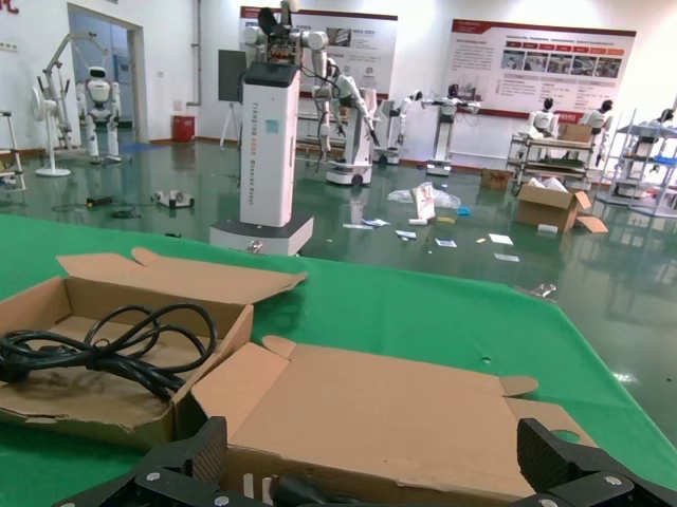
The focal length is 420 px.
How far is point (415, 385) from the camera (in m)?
0.43
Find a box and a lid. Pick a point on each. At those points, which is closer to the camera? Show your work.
Box: at (107, 407), depth ≈ 37.9 cm
Lid: at (116, 268), depth ≈ 60.0 cm
Comparison: 37.9 < 60.0
Closer: box
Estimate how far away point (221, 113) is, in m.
6.90
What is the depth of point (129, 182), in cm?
459.1
